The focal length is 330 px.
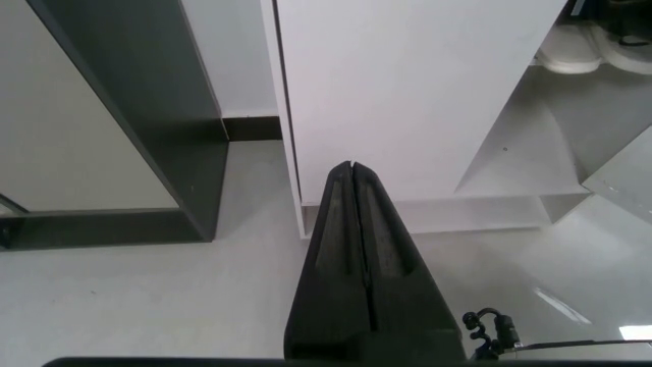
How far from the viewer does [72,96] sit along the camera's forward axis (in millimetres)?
278

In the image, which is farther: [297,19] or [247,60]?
[247,60]

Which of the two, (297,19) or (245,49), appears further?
(245,49)

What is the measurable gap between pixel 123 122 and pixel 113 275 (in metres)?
0.312

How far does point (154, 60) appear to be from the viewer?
36.2 centimetres

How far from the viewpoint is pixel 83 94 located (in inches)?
10.87

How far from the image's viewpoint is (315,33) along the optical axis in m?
0.239

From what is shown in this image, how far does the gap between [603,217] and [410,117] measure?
0.474 m

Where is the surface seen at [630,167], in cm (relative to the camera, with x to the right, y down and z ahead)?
(36.5, -2.4, 39.7)

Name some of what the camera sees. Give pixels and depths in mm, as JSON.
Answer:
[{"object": "slippers", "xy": [571, 49], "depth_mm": 321}]

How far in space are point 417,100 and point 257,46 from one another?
0.302 metres

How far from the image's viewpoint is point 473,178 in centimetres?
46.3

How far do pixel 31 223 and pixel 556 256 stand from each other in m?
0.841

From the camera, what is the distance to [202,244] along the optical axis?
21.01 inches

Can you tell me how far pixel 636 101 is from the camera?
14.88 inches

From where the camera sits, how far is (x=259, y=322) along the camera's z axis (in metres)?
0.475

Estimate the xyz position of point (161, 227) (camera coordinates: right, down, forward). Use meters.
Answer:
(-0.260, 0.063, 0.525)

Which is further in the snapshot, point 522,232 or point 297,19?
point 522,232
